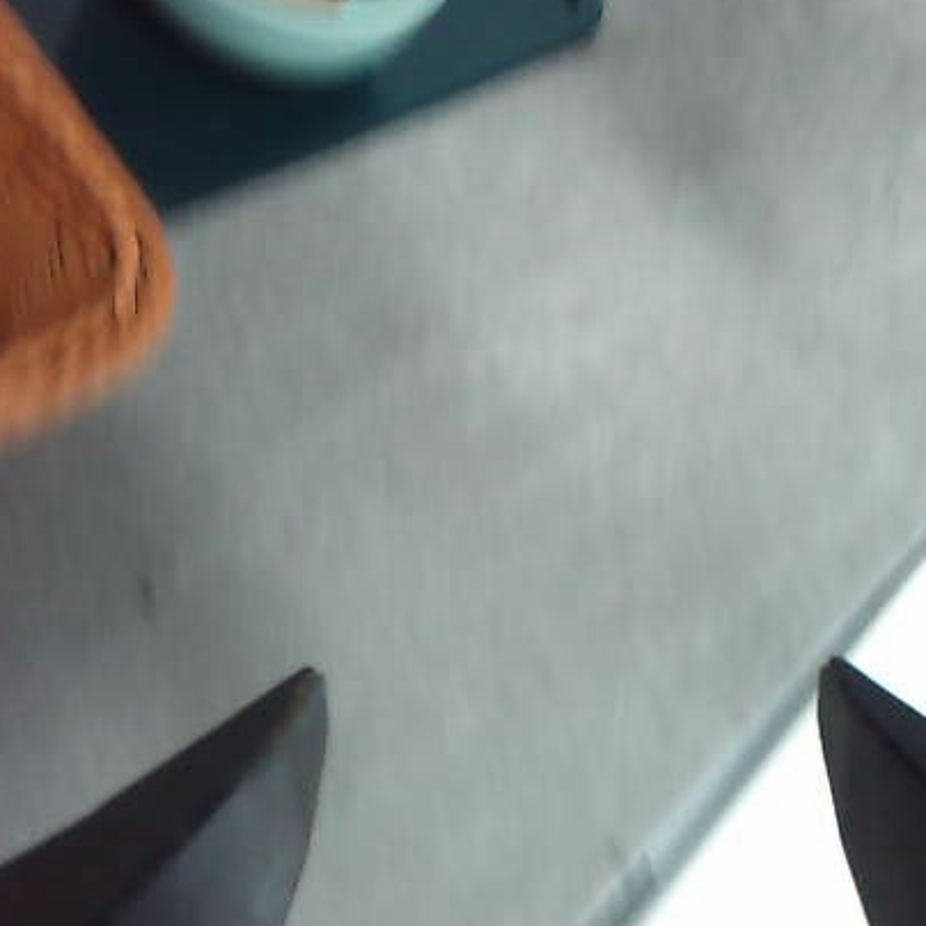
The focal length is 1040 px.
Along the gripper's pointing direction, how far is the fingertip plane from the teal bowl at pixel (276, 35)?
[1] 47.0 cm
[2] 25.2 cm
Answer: 2
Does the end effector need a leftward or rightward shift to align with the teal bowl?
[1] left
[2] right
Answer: 1
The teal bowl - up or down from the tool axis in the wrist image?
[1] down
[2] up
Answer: 2
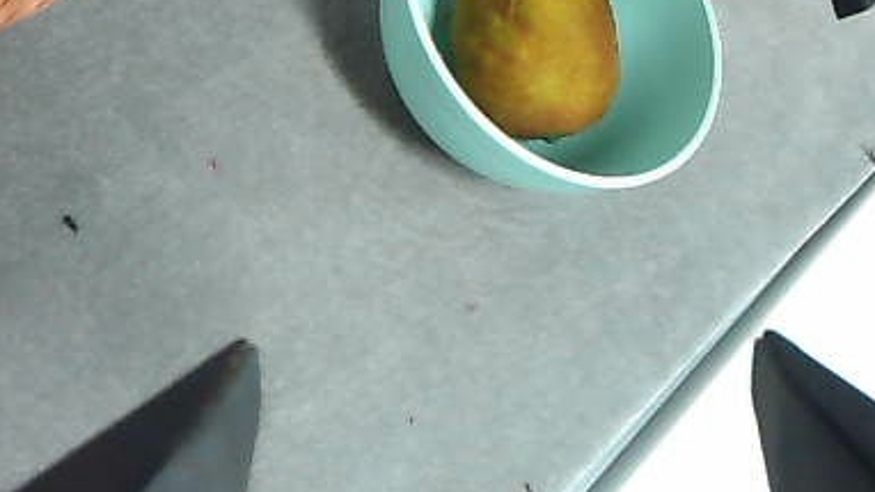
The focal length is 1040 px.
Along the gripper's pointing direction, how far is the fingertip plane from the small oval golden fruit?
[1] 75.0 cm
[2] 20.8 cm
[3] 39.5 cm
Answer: 2
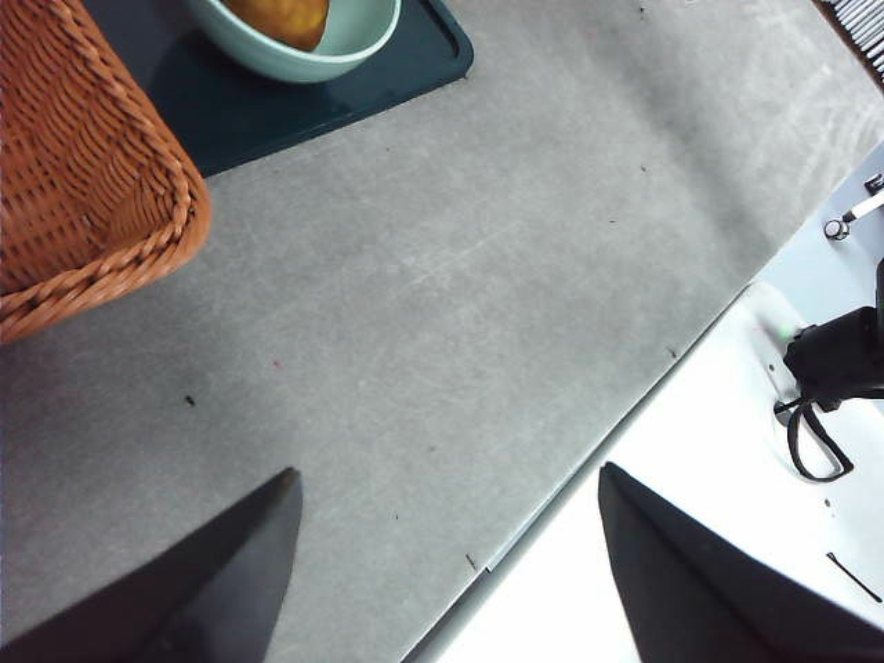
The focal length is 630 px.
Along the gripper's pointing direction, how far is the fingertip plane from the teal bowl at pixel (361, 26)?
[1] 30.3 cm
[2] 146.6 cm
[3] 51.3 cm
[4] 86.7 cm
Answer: 1
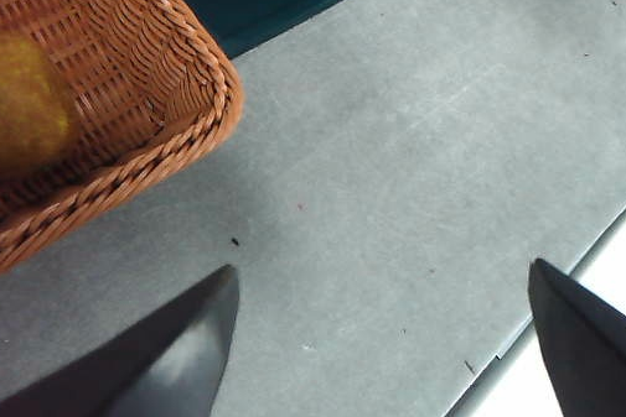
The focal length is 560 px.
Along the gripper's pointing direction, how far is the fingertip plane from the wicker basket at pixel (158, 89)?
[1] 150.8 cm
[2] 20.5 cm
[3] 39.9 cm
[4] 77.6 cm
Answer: 2
